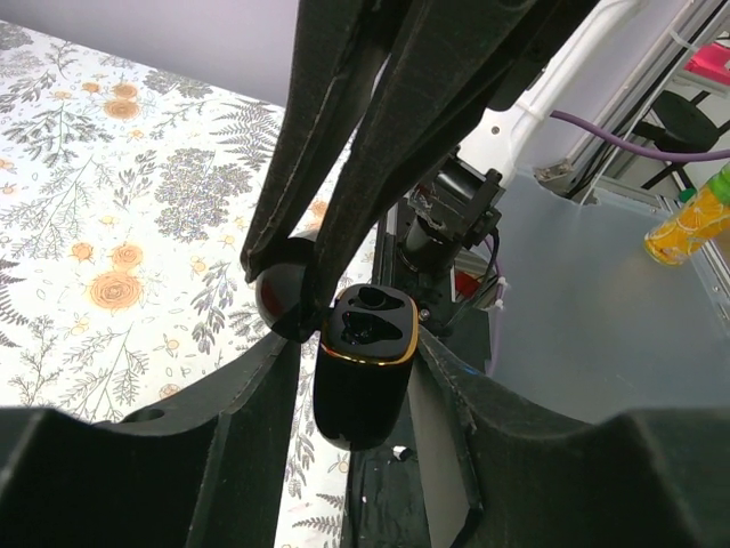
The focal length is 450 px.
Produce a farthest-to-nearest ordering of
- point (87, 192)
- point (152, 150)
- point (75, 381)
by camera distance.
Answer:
point (152, 150) > point (87, 192) > point (75, 381)

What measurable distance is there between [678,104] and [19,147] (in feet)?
6.259

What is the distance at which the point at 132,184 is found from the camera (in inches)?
19.08

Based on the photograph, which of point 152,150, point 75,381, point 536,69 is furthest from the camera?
point 152,150

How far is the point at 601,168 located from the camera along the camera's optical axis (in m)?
0.683

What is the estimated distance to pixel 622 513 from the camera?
1.31 inches

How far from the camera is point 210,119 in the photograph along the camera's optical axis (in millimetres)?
590

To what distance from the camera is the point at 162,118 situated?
56.7cm

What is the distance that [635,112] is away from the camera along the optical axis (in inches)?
24.31

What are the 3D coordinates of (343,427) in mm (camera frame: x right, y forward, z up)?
(-3, 115, -38)

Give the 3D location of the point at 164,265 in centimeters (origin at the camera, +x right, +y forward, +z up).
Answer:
(-18.6, 43.3, 1.2)

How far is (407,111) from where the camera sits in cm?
8.4

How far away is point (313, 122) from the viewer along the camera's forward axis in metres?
0.089

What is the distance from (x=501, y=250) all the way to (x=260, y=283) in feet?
1.750

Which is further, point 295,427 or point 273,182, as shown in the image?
point 295,427

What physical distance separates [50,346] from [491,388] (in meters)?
0.382

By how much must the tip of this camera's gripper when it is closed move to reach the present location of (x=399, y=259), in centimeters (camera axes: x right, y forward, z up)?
(5.1, 36.2, 3.9)

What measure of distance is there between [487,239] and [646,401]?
0.856 ft

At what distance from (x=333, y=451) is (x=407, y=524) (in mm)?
80

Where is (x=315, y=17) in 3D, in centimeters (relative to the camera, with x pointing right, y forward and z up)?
(-0.7, 8.1, 4.8)

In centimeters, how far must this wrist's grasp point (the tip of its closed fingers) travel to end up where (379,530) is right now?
26.0

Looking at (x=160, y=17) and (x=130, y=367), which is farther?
(x=160, y=17)

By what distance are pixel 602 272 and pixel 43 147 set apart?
2.341ft

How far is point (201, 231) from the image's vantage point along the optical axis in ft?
1.545

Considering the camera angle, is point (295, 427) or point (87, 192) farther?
point (87, 192)

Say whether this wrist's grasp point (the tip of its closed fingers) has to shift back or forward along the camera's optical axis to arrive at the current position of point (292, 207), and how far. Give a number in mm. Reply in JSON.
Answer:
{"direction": "back", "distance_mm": 51}

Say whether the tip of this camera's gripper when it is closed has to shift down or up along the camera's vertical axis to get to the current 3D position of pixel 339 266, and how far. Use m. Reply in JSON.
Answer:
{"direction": "up", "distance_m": 0.021}
